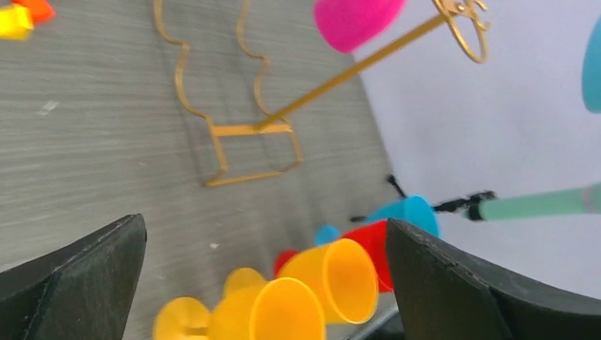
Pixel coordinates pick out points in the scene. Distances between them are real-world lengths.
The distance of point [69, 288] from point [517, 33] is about 86.5 centimetres.
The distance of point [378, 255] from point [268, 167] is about 21.5 centimetres.
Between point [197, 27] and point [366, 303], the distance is 44.7 centimetres.
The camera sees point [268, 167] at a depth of 61.8 centimetres.
